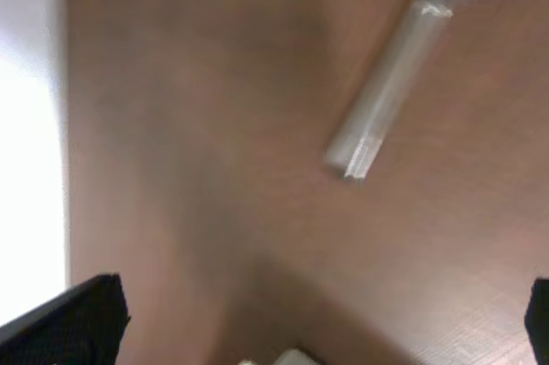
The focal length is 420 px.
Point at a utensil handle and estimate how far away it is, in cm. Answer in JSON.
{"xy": [357, 142], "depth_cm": 24.1}
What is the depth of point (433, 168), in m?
0.225
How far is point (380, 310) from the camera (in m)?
0.297
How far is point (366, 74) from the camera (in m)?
0.219
